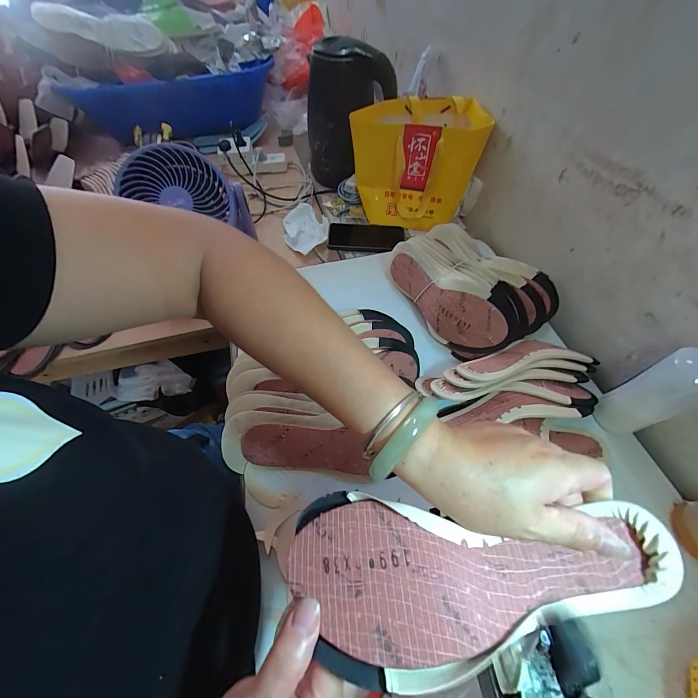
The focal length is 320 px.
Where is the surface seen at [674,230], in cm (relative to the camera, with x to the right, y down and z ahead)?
(36.9, -13.5, 36.0)

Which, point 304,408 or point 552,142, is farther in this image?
point 552,142

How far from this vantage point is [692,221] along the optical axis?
1.125ft

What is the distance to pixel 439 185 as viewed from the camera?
25.03 inches

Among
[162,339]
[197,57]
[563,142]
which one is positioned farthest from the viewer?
[197,57]

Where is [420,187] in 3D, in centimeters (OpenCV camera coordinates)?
(14.7, -32.9, 64.8)

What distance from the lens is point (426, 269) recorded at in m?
0.51

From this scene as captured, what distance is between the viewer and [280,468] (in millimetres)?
402

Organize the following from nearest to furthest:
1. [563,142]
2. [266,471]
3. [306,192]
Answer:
[266,471]
[563,142]
[306,192]

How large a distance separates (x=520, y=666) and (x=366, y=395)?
168mm

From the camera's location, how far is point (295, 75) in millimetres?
1083

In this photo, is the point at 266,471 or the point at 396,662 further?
the point at 266,471

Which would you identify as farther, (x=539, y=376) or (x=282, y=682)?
(x=539, y=376)

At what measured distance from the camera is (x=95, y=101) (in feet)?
2.64

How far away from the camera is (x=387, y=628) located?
0.17m

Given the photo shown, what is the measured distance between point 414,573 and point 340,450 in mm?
213

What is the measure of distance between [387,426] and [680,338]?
0.40 metres

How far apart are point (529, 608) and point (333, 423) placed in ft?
0.83

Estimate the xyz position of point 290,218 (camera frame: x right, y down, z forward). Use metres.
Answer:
(-0.137, -0.308, 0.746)

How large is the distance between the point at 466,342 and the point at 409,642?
36.7cm

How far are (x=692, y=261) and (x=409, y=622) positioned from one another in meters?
0.46

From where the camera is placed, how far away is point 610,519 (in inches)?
7.91

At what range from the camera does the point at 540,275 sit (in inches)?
19.58
